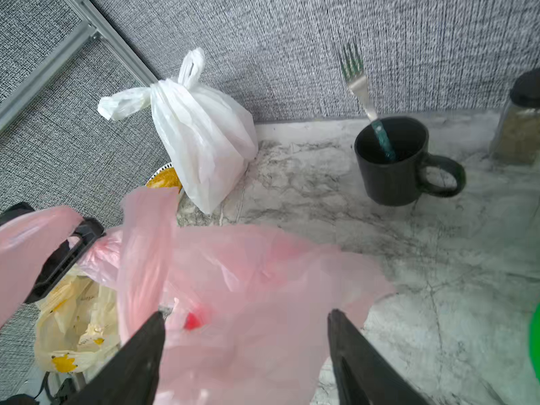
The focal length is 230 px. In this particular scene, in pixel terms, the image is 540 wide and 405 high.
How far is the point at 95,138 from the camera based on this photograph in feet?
2.173

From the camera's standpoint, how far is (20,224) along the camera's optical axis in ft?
0.474

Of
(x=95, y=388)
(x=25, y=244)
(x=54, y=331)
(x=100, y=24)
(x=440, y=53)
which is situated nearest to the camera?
(x=95, y=388)

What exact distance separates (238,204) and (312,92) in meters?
0.296

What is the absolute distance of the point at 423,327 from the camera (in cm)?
29.1

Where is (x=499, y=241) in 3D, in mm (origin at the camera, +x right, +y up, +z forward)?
(271, -43, 302)

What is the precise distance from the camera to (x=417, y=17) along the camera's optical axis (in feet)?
1.151

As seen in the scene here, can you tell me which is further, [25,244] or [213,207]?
[213,207]

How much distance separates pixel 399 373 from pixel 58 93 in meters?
0.927

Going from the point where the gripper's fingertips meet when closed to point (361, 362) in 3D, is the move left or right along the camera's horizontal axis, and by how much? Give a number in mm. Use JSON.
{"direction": "right", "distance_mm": 37}

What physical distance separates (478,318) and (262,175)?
0.408m

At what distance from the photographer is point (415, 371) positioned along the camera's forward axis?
0.905ft

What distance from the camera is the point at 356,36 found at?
403 millimetres

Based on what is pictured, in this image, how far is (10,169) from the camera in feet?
1.706

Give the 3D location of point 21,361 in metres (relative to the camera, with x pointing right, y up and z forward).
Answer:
(-0.720, -0.432, 0.593)

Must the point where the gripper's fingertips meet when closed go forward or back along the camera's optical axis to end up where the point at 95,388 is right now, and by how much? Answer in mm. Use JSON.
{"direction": "back", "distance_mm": 40}

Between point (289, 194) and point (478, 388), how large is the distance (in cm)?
34.1

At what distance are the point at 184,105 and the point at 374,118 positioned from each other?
34.1 cm

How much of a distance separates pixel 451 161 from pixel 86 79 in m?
0.888

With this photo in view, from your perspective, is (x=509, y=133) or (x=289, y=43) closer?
(x=509, y=133)

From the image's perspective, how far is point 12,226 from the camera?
0.142m

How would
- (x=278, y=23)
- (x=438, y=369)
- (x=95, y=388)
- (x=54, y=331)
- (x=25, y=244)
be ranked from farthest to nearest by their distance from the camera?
(x=54, y=331) → (x=278, y=23) → (x=438, y=369) → (x=25, y=244) → (x=95, y=388)

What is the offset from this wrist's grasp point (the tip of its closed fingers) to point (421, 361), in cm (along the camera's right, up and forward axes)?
(17.7, -11.8, 18.2)

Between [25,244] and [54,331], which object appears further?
[54,331]

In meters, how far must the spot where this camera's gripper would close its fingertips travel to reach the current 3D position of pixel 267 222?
0.373

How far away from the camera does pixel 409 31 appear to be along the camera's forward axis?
1.209ft

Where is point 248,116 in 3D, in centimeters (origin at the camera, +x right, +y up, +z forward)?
(-5.5, 20.0, 55.9)
